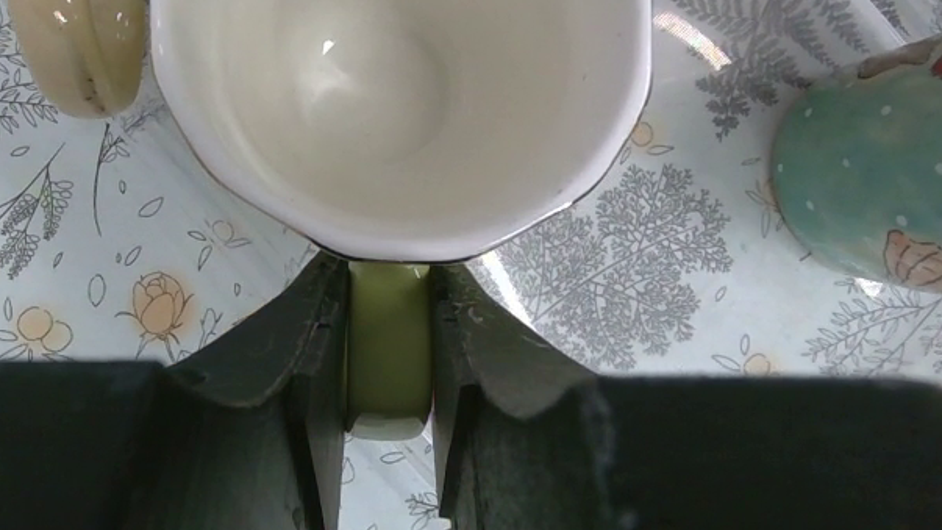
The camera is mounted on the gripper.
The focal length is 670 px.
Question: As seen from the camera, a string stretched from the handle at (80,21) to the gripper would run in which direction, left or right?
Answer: right

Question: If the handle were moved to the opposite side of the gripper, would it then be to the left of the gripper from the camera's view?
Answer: no

